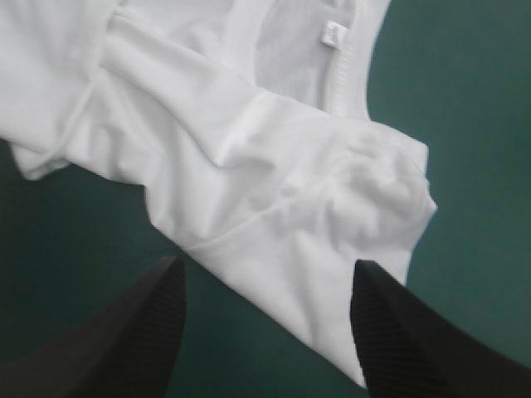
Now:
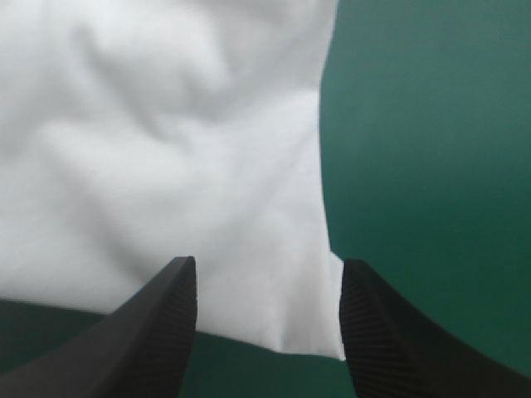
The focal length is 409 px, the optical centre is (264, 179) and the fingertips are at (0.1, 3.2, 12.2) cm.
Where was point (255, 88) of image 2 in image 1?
[386, 242]
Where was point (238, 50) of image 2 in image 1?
[386, 225]
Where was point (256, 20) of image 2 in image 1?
[396, 215]
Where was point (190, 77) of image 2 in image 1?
[362, 230]
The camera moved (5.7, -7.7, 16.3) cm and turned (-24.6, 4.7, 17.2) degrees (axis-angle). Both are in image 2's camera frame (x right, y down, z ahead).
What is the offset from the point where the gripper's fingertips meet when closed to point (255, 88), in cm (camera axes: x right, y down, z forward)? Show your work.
In image 1: (386, 242)
Lens distortion: small
Corrected for the turn = (386, 242) rotated by (24.6, -4.7, -17.2) degrees = (341, 30)
Shift in x = 341 - 255 = 86 px
Pixels from centre = 341 - 264 = 77 px
Depth = (focal length · move right - pixels from centre · move ahead) / shift = (409 · 5.7 - 77 · 16.3) / 86 = (2331.3 - 1255.1) / 86 = 1076.2 / 86 = 12.5 cm
Right of the camera = (x - centre x) · depth / focal length = (255 - 264) · 12.5 / 409 = -0.3 cm
Down from the camera = (y - centre y) · depth / focal length = (88 - 179) · 12.5 / 409 = -2.8 cm
From the fingertips = (right, down, depth) - fingertips = (-0.3, -2.8, 12.5) - (0.1, 3.2, 12.2) = (-0.4, -6.0, 0.3) cm
Between the fingers? no
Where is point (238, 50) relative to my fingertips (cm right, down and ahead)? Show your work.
In image 1: (386, 225)
Lens distortion: small
Corrected for the turn = (386, 225) rotated by (24.6, -4.7, -17.2) degrees = (338, 12)
Shift in x = 338 - 238 = 100 px
Pixels from centre = 338 - 264 = 74 px
Depth = (focal length · move right - pixels from centre · move ahead) / shift = (409 · 5.7 - 74 · 16.3) / 100 = (2331.3 - 1206.2) / 100 = 1125.1 / 100 = 11.3 cm
Right of the camera = (x - centre x) · depth / focal length = (238 - 264) · 11.3 / 409 = -0.7 cm
Down from the camera = (y - centre y) · depth / focal length = (50 - 179) · 11.3 / 409 = -3.6 cm
From the fingertips = (right, down, depth) - fingertips = (-0.7, -3.6, 11.3) - (0.1, 3.2, 12.2) = (-0.8, -6.8, -0.9) cm
Between the fingers? no
